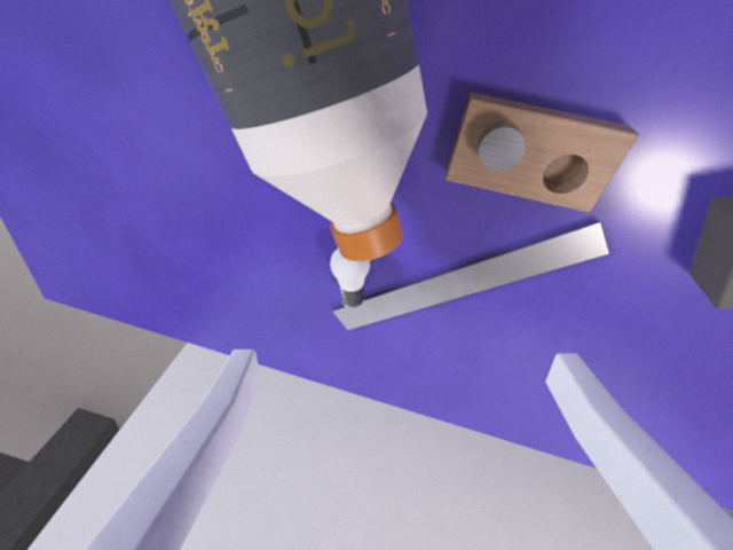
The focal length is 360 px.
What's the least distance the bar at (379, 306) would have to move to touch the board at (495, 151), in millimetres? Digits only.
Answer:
12
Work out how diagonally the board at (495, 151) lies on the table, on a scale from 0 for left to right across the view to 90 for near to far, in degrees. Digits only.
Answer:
8
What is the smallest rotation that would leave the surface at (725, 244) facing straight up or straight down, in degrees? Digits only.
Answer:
90
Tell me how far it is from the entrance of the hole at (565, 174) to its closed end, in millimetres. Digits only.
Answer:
9
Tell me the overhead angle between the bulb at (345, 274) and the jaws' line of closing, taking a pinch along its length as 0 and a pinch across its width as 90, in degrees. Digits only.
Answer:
88
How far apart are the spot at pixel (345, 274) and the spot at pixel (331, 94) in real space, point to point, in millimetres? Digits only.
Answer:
109
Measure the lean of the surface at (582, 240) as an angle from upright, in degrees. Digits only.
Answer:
90
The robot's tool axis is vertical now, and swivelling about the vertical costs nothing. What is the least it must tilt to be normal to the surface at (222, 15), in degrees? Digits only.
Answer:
12
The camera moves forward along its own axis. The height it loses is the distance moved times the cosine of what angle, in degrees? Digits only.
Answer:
40
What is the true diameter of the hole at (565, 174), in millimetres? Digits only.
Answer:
17
